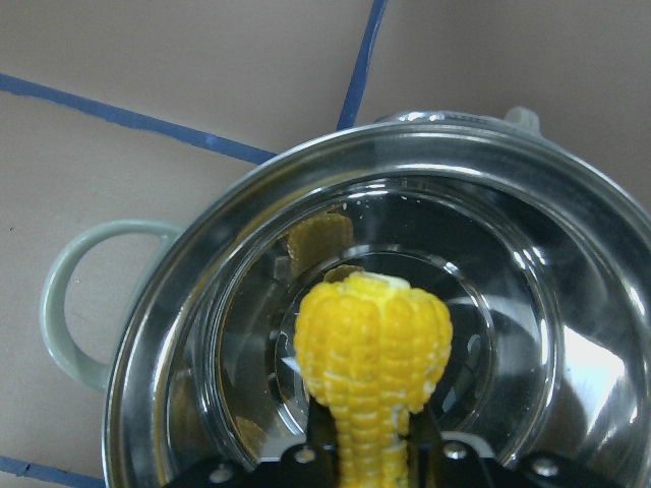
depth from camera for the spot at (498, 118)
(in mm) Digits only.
304
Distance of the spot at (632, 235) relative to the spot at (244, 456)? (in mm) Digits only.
207
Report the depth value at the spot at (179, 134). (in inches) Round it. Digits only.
12
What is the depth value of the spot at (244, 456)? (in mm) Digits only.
244
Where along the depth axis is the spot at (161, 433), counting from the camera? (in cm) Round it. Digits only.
19
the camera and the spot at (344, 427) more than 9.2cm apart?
yep
